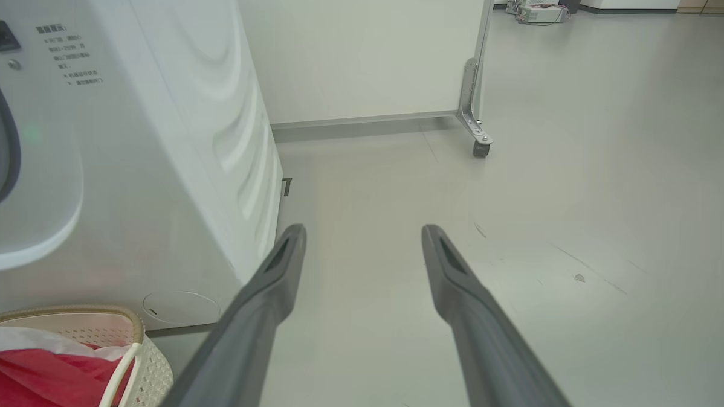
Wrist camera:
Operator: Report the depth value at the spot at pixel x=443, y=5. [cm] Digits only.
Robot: 73.0
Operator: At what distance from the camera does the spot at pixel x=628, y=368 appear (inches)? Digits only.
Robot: 17.2
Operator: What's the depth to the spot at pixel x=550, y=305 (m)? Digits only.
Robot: 0.521
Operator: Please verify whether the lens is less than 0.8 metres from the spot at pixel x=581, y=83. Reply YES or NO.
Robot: NO
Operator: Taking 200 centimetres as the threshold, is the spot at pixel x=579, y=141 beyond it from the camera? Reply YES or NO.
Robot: NO
